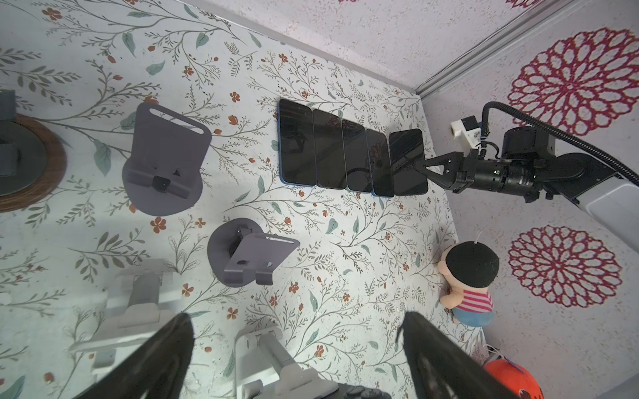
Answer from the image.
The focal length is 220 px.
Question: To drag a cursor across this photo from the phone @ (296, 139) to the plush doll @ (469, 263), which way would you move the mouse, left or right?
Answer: Right

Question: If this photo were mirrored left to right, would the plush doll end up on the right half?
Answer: No

